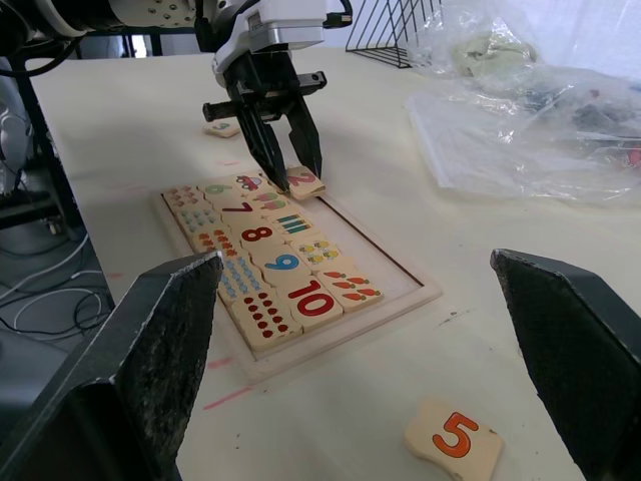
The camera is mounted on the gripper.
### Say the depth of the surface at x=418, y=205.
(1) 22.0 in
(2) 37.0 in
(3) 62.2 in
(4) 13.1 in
4

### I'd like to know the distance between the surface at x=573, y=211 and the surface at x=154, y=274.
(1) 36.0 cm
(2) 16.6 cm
1

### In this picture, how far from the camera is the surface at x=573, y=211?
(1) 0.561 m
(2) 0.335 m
2

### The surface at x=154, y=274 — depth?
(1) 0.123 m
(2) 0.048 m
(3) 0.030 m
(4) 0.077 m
4

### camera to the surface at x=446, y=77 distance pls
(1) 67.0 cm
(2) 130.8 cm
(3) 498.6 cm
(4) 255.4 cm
1

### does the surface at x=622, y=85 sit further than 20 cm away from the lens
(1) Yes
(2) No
1

